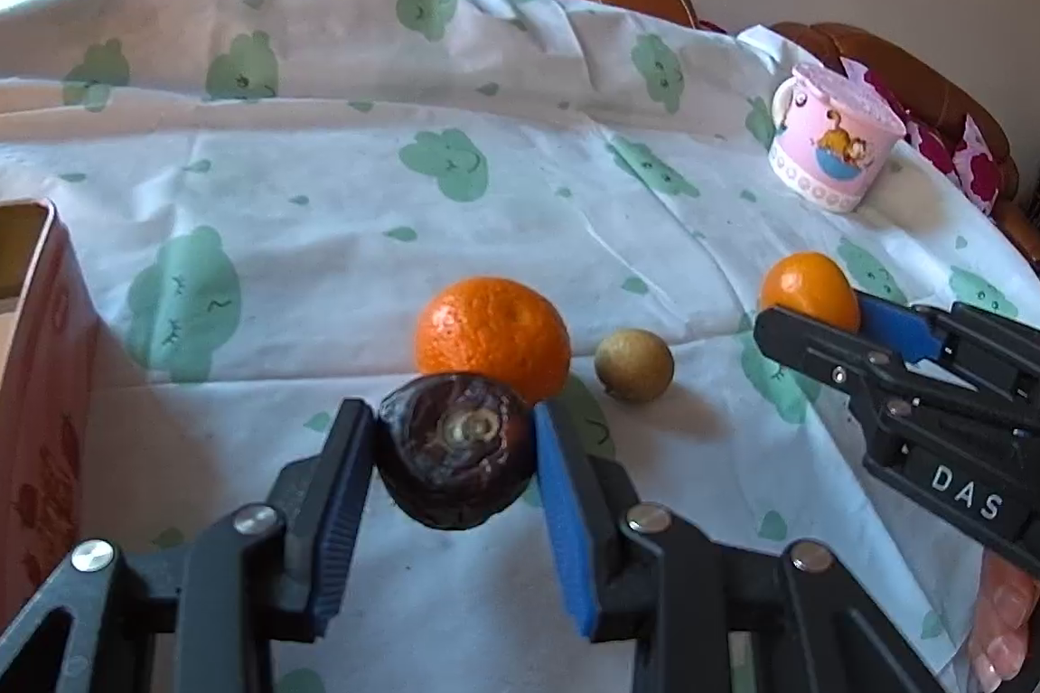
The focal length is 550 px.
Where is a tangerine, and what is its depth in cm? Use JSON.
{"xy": [495, 328], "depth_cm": 15.1}
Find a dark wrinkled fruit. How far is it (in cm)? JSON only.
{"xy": [455, 442], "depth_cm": 11.3}
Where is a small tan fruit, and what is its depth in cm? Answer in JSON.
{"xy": [631, 360], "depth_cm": 17.2}
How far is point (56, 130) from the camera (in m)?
0.231
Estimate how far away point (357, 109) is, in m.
0.292
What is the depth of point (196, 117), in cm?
26.3
